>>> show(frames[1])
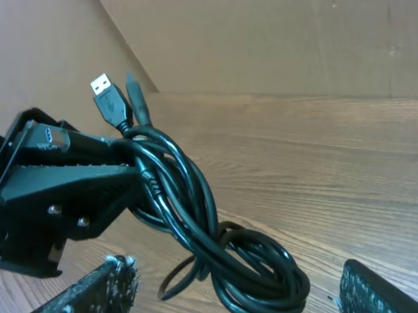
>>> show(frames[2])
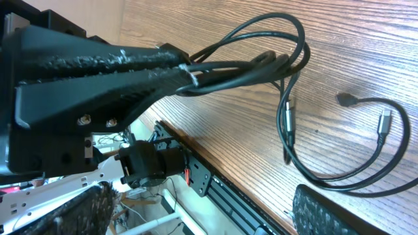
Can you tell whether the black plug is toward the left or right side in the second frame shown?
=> right
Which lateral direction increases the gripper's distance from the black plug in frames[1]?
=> right
